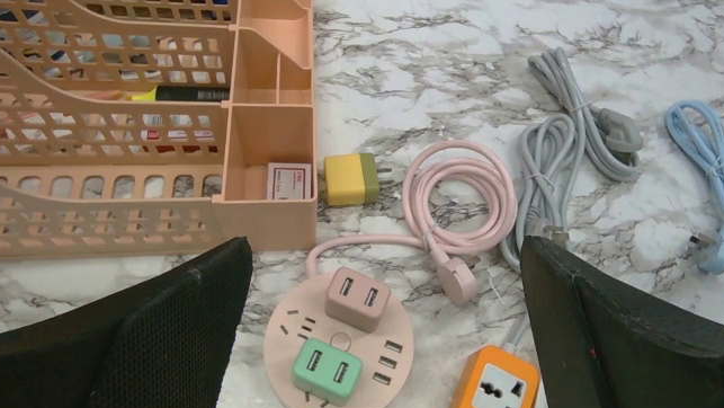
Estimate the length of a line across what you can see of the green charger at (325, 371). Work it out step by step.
Physical size ≈ 4.0 cm
Endpoints: (295, 358), (355, 384)
Apparent size = √((355 - 295)² + (384 - 358)²) = 65 px
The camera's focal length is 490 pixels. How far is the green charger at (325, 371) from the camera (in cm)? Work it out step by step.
Depth = focal length · physical size / apparent size = 490 · 4.0 / 65 = 30.2 cm
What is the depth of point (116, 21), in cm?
38.4
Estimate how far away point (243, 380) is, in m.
0.354
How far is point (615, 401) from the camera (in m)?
0.086
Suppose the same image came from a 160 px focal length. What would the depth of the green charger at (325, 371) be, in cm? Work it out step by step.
Depth = focal length · physical size / apparent size = 160 · 4.0 / 65 = 9.8 cm
